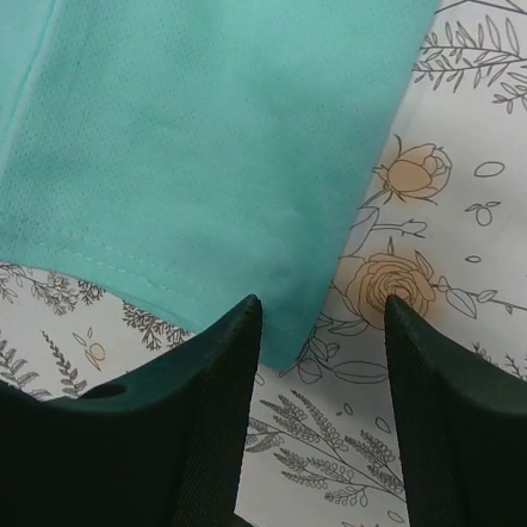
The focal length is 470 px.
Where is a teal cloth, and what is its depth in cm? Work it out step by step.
Location: (186, 138)
Edges: (35, 36), (371, 164)
Size in pixels = √((371 − 35)² + (164 − 36)²) = 360 px
True size ≈ 11.0 cm
Distance from the camera = focal length × true size / size in pixels = 470 × 11.0 / 360 = 14.4 cm
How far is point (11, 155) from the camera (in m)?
0.14
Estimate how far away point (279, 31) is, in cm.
13.9
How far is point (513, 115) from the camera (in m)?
0.13
